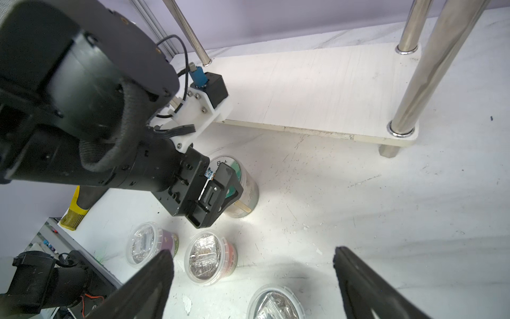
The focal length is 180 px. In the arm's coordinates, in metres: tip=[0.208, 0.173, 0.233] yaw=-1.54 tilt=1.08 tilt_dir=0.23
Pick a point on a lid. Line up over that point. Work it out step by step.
Lid: pixel (273, 302)
Where the gripper would land: (304, 272)
Error right in the image ≈ -0.033 m
Error up in the image ≈ -0.031 m
Image right, in the arm's axes = (cos(yaw), sin(yaw)) = (cos(-1.54), sin(-1.54)) = (0.031, -1.000)
Image up, in the arm's axes = (-sin(yaw), cos(yaw)) = (1.000, 0.031)
Move = error right × image right + error up × image up = -0.033 × (0.031, -1.000) + (-0.031) × (1.000, 0.031) = (-0.032, 0.032) m
Goal = tip + move = (0.208, 0.173) + (-0.032, 0.032) = (0.176, 0.205) m
Distance to move = √((-0.032)² + 0.032²) = 0.045 m
Lined up already (within 0.02 m)? 0.045 ≥ 0.02, so no
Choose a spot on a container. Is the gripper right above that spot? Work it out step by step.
Container: pixel (149, 238)
Where the gripper would land: (304, 272)
Error right in the image ≈ -0.253 m
Error up in the image ≈ 0.047 m
Image right, in the arm's axes = (cos(yaw), sin(yaw)) = (cos(-1.54), sin(-1.54)) = (0.031, -1.000)
Image up, in the arm's axes = (-sin(yaw), cos(yaw)) = (1.000, 0.031)
Move = error right × image right + error up × image up = -0.253 × (0.031, -1.000) + 0.047 × (1.000, 0.031) = (0.039, 0.254) m
Goal = tip + move = (0.208, 0.173) + (0.039, 0.254) = (0.247, 0.427) m
Distance to move = √(0.039² + 0.254²) = 0.257 m
Lined up (within 0.02 m)? 0.257 ≥ 0.02, so no
